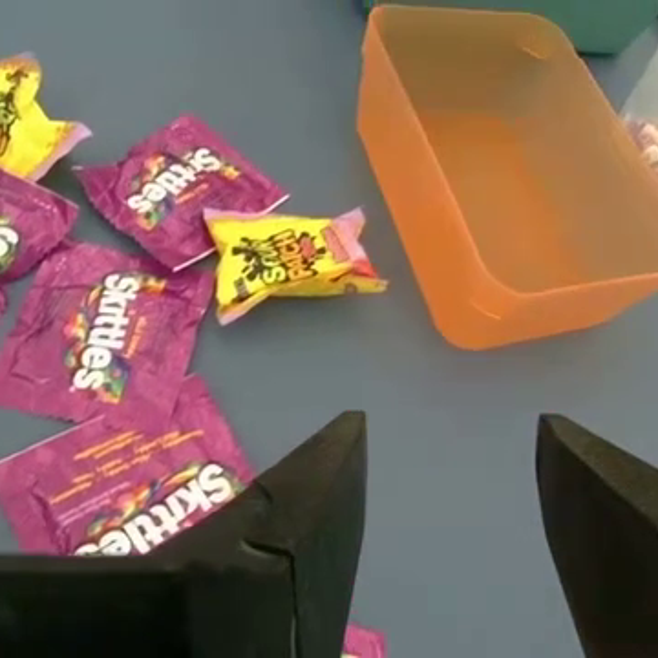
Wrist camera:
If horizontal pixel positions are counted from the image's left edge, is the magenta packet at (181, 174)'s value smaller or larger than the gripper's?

smaller

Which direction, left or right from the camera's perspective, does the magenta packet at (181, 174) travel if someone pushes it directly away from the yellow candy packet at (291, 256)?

left

